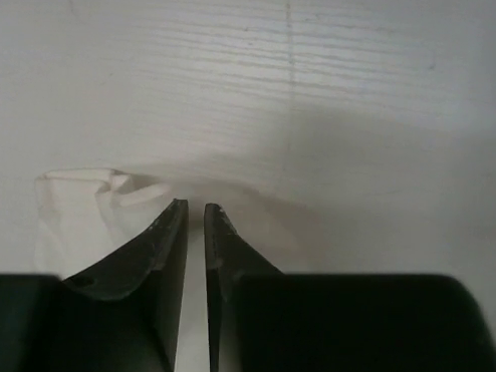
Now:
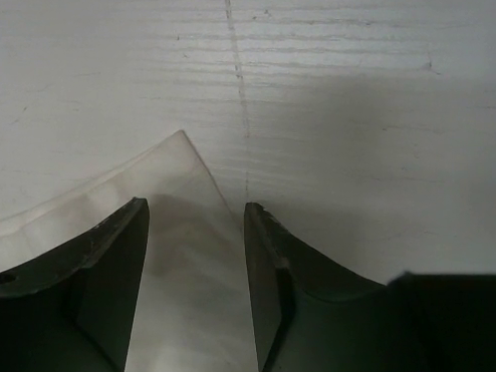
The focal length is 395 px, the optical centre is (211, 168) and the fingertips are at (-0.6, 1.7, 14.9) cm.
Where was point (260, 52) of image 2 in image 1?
[309, 46]
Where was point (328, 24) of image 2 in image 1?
[362, 30]
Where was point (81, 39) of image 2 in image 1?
[165, 23]
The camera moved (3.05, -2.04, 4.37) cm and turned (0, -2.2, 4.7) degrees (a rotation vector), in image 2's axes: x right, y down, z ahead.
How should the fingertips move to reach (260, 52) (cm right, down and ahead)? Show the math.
Same point in image 1: (309, 46)
Lens distortion: small
With the camera's turn undone = (309, 46) rotated by (0, 2.2, -4.7) degrees = (315, 36)
Disparity in x = 315 - 260 = 55 px
Pixels from centre = 315 - 211 = 104 px
Depth = (focal length × move right - pixels from centre × move ahead) / disparity = (395 × 3.05 - 104 × 4.37) / 55 = (1204.75 - 454.48) / 55 = 750.27 / 55 = 13.6 cm
Right of the camera = (x - centre x) × depth / focal length = (260 - 211) × 13.6 / 395 = 1.7 cm
Down from the camera = (y - centre y) × depth / focal length = (52 - 168) × 13.6 / 395 = -4.0 cm
From the fingertips = (right, down, depth) - fingertips = (1.7, -4.0, 13.6) - (-0.6, 1.7, 14.9) = (2.3, -5.7, -1.3) cm
Between the fingers? no
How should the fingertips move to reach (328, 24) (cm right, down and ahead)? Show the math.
Same point in image 1: (362, 30)
Lens distortion: small
With the camera's turn undone = (362, 30) rotated by (0, 2.2, -4.7) degrees = (368, 15)
Disparity in x = 368 - 328 = 40 px
Pixels from centre = 368 - 211 = 157 px
Depth = (focal length × move right - pixels from centre × move ahead) / disparity = (395 × 3.05 - 157 × 4.37) / 40 = (1204.75 - 686.09) / 40 = 518.66 / 40 = 13.0 cm
Right of the camera = (x - centre x) × depth / focal length = (328 - 211) × 13.0 / 395 = 3.9 cm
Down from the camera = (y - centre y) × depth / focal length = (24 - 168) × 13.0 / 395 = -4.7 cm
From the fingertips = (right, down, depth) - fingertips = (3.9, -4.7, 13.0) - (-0.6, 1.7, 14.9) = (4.5, -6.4, -1.9) cm
Between the fingers? no
